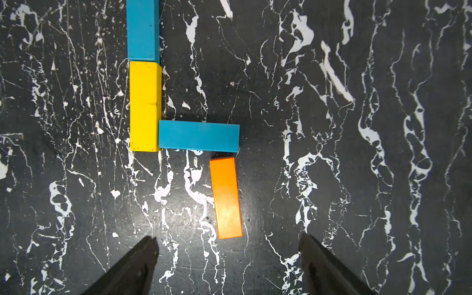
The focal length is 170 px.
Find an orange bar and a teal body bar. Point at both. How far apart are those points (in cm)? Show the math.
Orange bar: pixel (226, 198), depth ≈ 19.2 cm
Teal body bar: pixel (199, 137), depth ≈ 18.5 cm
Gap in the image plane ≈ 7.3 cm
Depth gap = 19.2 - 18.5 = 0.7 cm
Distance = sqrt(gap in the image plane^2 + depth gap^2) = sqrt(7.3^2 + 0.7^2) = 7.3 cm
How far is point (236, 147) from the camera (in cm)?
18.6
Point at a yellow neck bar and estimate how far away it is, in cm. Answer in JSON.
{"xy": [145, 106], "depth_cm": 18.1}
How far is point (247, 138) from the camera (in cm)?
20.0
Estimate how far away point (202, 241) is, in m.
0.212
